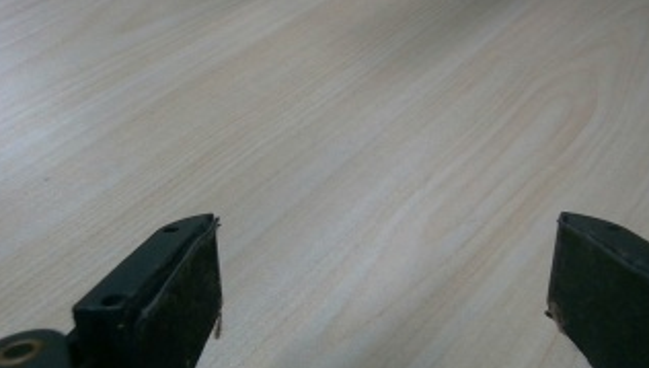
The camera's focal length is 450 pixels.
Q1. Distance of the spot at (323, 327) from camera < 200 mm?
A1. Yes

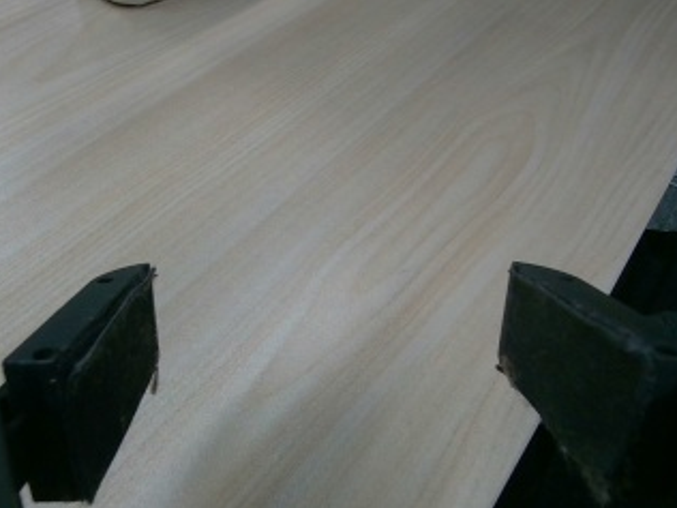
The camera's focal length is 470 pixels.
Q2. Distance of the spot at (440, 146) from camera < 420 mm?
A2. Yes

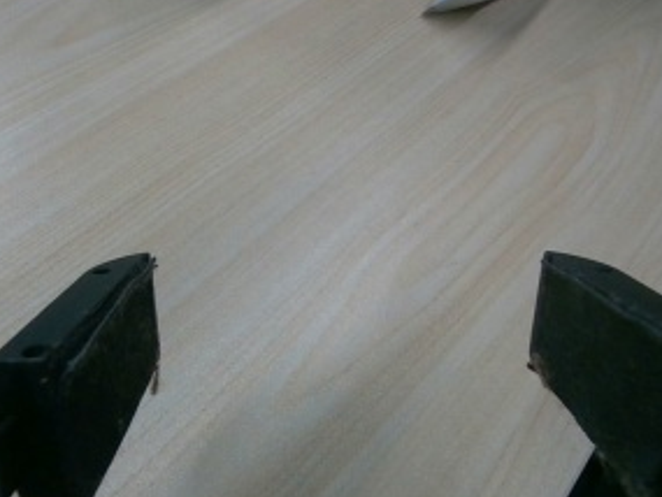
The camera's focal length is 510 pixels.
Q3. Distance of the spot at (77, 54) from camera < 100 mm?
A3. No

